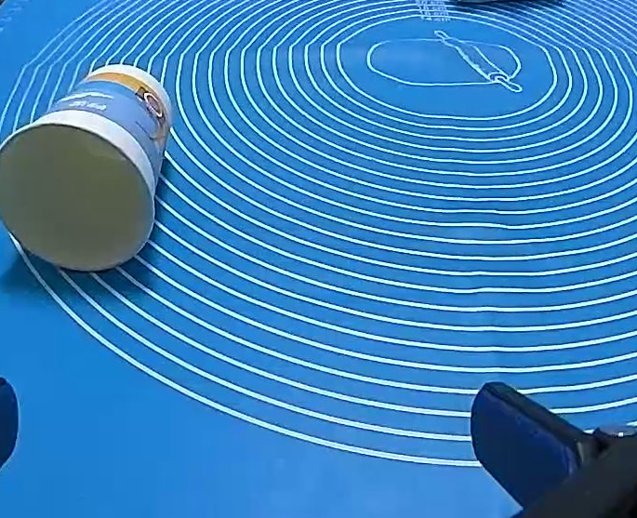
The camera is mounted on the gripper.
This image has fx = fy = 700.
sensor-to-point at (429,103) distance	0.379 m
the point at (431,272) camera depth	0.285 m
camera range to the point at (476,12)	0.471 m
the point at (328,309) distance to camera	0.271 m
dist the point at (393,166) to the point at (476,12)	0.203 m
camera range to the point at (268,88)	0.393 m
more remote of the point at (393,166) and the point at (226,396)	the point at (393,166)
